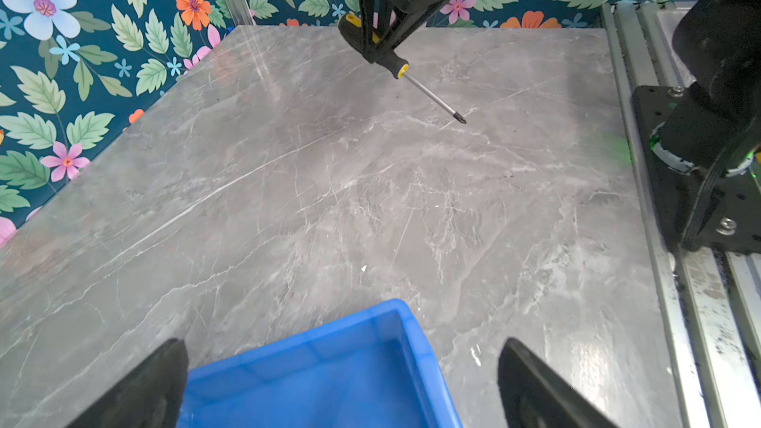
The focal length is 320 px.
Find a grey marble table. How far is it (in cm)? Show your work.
Position in the image: (301, 194)
Endpoints: (10, 241), (644, 241)
Span in the image = 644 - 10 = 634 px
Real span: about 73.1 cm
Depth = focal length * real span / span in the image = 320 * 73.1 / 634 = 36.9 cm
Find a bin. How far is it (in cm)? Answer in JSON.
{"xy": [325, 390], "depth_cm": 24.6}
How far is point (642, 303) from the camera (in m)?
0.253
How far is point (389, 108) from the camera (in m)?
0.462
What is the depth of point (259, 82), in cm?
57.3
